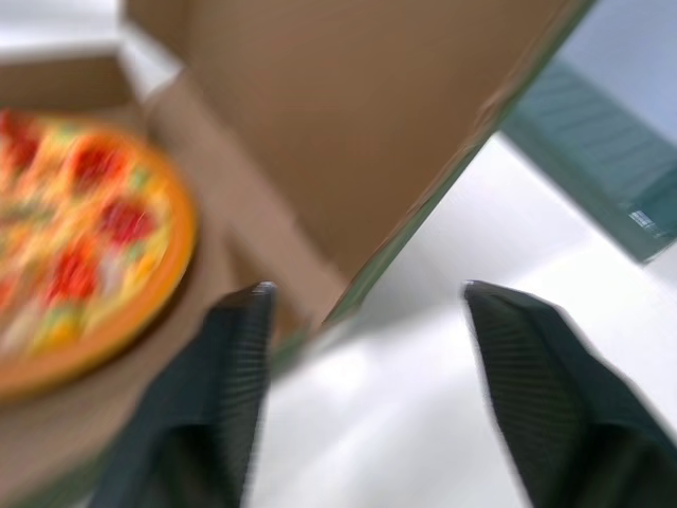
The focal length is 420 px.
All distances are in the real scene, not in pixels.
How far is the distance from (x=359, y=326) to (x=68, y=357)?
0.134 m

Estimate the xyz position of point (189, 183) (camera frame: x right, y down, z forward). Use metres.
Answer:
(-0.088, -0.043, 0.244)

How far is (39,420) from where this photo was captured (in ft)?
0.517

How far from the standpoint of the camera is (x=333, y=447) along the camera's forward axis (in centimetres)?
18.9

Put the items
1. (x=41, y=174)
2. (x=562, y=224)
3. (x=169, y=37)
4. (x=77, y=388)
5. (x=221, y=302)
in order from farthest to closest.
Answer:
(x=562, y=224) > (x=169, y=37) > (x=41, y=174) > (x=77, y=388) > (x=221, y=302)

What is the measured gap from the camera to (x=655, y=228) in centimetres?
33.0

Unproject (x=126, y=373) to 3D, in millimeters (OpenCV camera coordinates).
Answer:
(-90, 50, 175)

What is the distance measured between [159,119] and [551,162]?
0.324 meters

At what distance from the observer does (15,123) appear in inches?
8.78

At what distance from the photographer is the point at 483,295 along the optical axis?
94mm

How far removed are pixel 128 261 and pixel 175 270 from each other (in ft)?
0.071

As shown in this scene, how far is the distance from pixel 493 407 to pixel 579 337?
27 millimetres

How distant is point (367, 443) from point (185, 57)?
0.264 m

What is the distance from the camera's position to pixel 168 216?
207mm

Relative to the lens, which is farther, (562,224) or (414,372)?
(562,224)

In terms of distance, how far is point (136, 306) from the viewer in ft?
0.582

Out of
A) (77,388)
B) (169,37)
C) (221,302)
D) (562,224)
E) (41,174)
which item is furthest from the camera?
(562,224)

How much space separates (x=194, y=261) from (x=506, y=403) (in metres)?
0.174

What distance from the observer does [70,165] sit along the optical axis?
215mm

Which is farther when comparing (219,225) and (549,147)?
(549,147)

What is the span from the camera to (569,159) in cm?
35.6

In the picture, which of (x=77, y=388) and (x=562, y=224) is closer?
(x=77, y=388)

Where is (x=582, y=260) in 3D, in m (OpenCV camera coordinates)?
(0.191, 0.004, 0.321)
